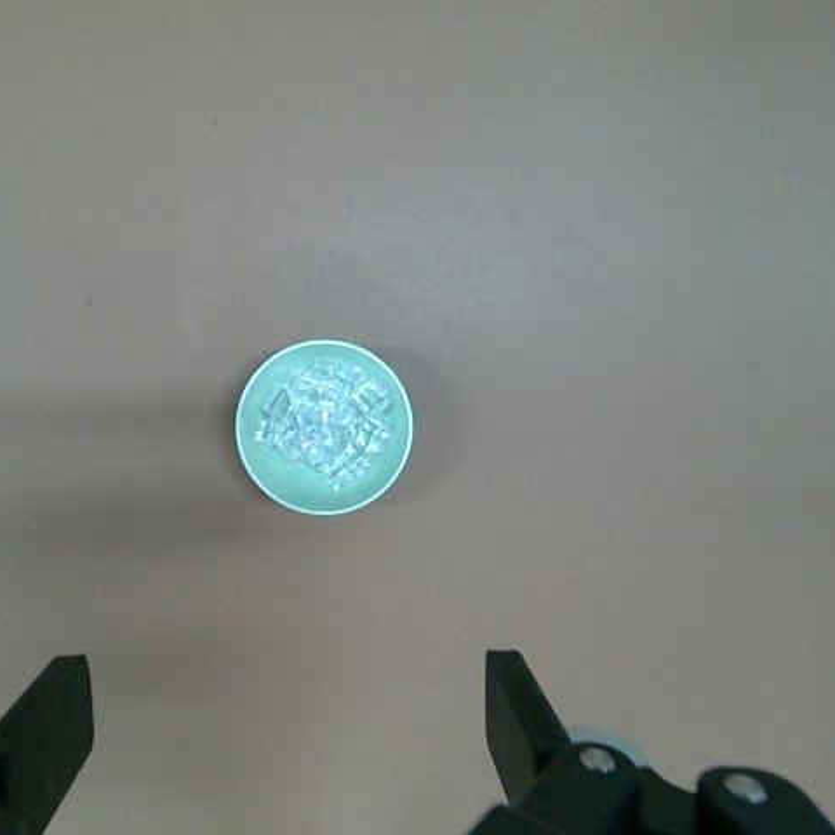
Compute the lateral displacement of the ice from the center of the fingertips. Use centimetres. Just the number. Count left as positive.
-0.8

how far ahead of the gripper tips is the ice along its axis
Use centimetres. Just the number.
38.0

